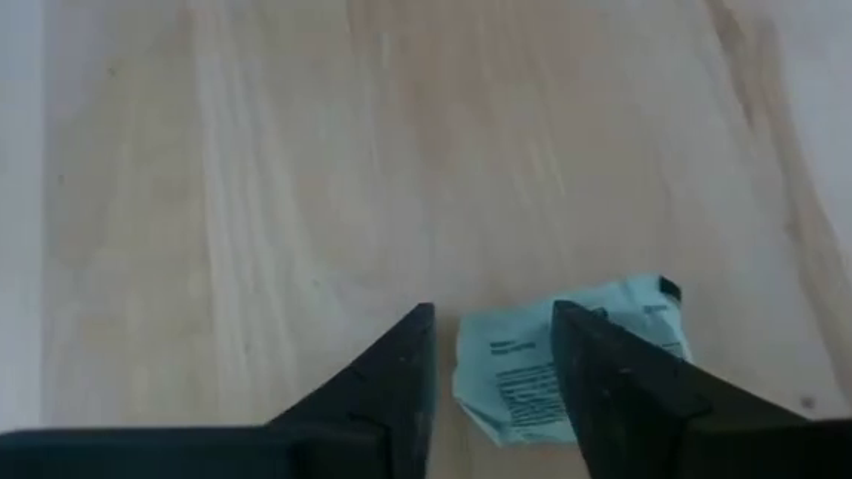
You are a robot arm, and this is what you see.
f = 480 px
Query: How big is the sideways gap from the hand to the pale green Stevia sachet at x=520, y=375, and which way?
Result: 0.6cm right.
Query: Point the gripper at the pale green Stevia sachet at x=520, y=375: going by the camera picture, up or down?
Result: Down.
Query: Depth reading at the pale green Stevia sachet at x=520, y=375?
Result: 10.6cm.
